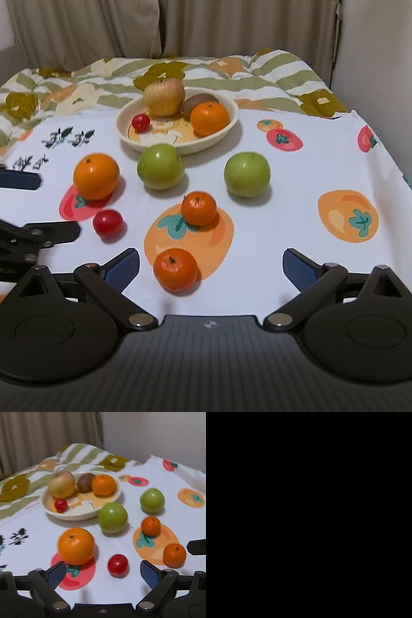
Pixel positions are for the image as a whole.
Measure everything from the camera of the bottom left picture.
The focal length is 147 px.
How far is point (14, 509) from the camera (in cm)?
69.3
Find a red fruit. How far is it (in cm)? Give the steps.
Location: (117, 565)
Edges: (107, 566), (129, 566)
Span in the image = 129 - 107 = 22 px
True span ≈ 3.2 cm
Distance = focal length × true span / span in the image = 147 × 3.2 / 22 = 21.4 cm
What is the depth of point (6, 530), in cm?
31.1
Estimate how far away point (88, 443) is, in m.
1.338
